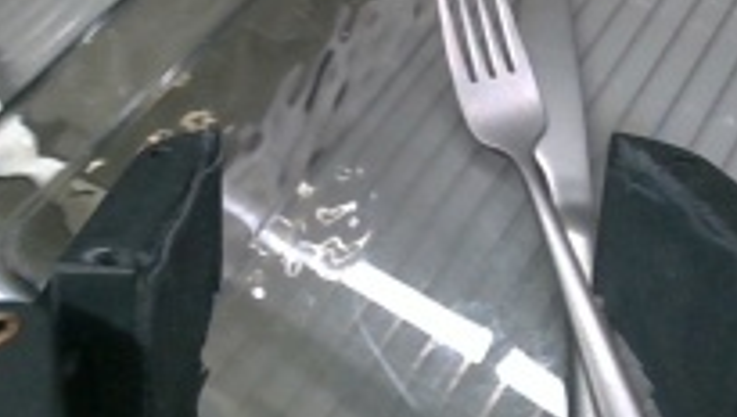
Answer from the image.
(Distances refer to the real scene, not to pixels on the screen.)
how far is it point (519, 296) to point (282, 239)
Around 68 millimetres.
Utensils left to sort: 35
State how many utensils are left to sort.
There are 35 utensils left to sort.
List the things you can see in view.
I can see a fork, a knife, two dark gripper fingers, a ridged grey surface and some clear, shiny material.
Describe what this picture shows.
Two dark gripper fingers reach over a wet, ridged grey surface where a metal fork lies on top of a knife, with clear, shiny material to the left.
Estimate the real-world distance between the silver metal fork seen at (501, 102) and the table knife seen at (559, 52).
Straight line: 28 millimetres.
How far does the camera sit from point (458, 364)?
Estimated at 206 millimetres.
